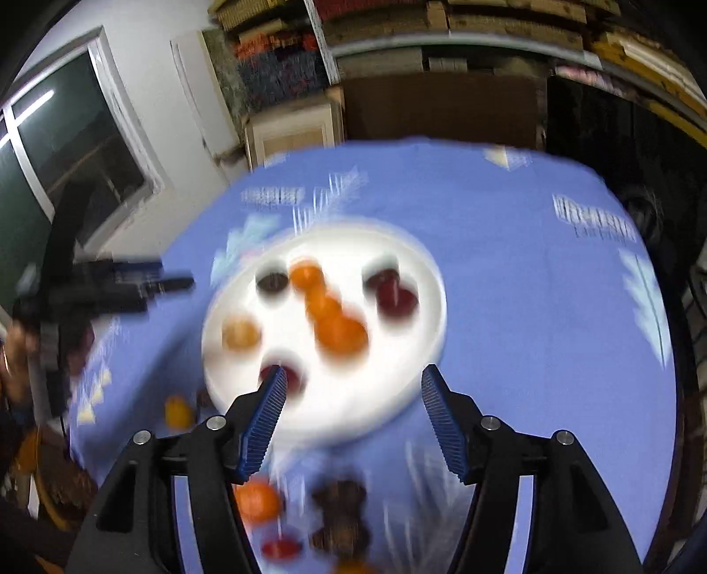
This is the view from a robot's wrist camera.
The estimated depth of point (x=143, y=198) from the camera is 101.0cm.
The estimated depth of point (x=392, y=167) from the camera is 48.4cm.
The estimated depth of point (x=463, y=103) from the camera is 78.1cm.
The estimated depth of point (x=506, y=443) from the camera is 6.3cm.
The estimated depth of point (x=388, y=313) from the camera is 24.1cm.
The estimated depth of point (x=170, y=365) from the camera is 29.5cm.
